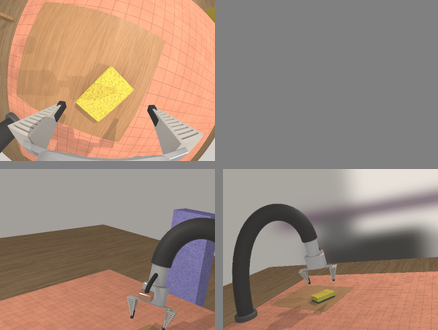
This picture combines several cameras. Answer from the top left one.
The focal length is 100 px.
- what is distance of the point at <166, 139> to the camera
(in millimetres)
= 64
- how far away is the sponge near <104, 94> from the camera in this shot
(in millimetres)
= 164
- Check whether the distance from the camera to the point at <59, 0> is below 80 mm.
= no
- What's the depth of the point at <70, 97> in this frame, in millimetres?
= 191
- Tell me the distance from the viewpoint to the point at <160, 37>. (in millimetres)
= 175
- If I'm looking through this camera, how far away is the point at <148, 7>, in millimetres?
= 164
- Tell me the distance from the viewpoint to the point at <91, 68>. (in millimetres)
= 183
